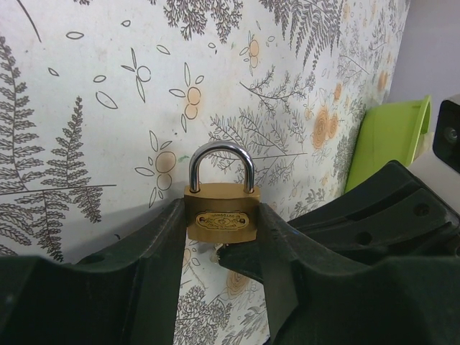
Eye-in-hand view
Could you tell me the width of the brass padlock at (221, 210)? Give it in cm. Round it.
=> 4 cm
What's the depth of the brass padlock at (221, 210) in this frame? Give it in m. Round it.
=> 0.14 m
